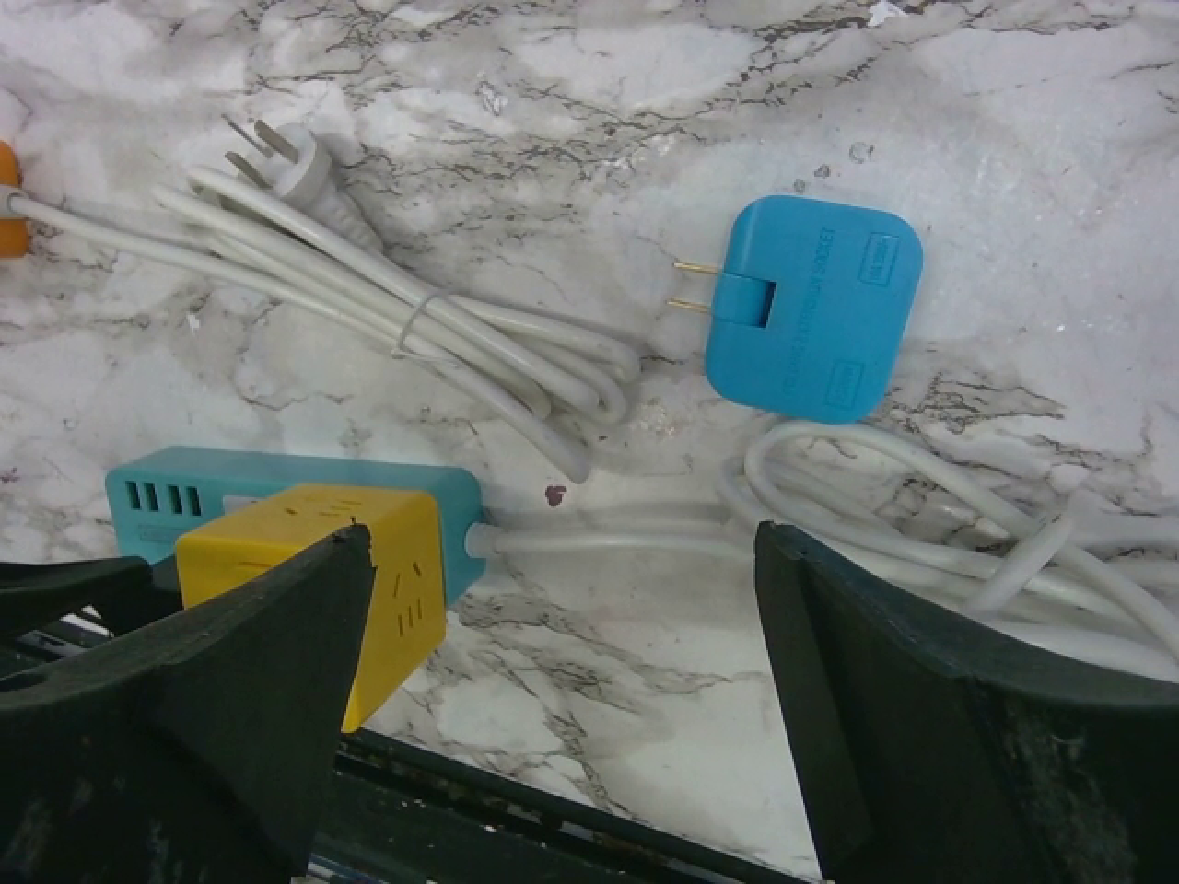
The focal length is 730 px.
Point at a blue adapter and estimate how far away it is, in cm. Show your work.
Pixel: (817, 284)
Edges: (784, 413), (836, 205)
Size in the image = √((836 - 784)² + (413 - 205)²) = 214 px
True size ≈ 6.3 cm
Depth = focal length × true size / size in the image = 730 × 6.3 / 214 = 21.5 cm
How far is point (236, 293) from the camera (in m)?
0.293
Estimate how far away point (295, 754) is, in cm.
10.8
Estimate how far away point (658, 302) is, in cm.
24.7
